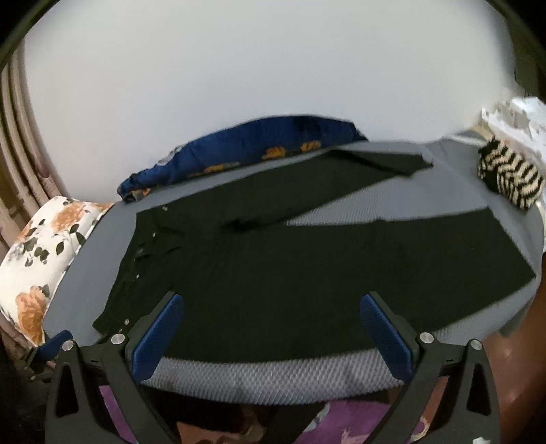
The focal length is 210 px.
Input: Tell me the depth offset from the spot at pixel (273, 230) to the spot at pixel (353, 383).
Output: -185 mm
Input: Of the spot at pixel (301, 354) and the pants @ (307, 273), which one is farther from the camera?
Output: The pants @ (307, 273)
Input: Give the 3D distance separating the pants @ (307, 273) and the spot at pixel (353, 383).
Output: 151 mm
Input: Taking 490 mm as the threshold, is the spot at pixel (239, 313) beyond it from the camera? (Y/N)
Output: N
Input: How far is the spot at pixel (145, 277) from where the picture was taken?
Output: 327 mm
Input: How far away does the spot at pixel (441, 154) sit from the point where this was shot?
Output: 472 mm
